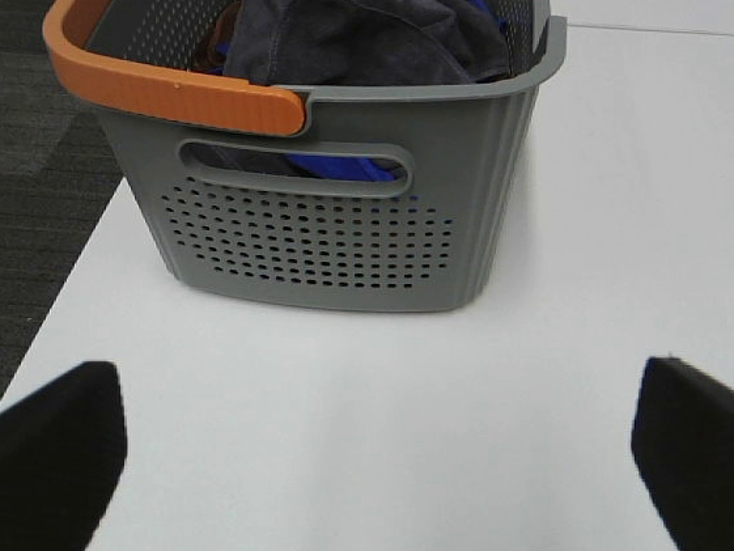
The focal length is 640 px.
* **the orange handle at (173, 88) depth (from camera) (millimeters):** 292
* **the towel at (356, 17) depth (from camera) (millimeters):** 432
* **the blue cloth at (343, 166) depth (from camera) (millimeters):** 446
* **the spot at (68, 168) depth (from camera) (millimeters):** 1599
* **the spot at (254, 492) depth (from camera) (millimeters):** 371
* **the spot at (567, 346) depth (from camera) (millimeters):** 426
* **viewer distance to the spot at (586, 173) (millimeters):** 529
